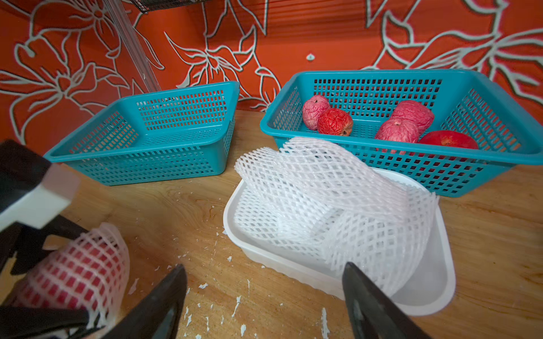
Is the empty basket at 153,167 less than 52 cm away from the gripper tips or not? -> yes
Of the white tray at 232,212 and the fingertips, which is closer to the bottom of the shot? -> the fingertips
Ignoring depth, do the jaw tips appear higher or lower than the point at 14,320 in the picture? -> higher
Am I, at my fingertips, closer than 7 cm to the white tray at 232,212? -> no
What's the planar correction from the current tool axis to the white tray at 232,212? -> left: 4.7 cm, down: 8.0 cm
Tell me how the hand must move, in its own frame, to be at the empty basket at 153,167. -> left: 22.7 cm, down: 8.4 cm, forward: 27.3 cm
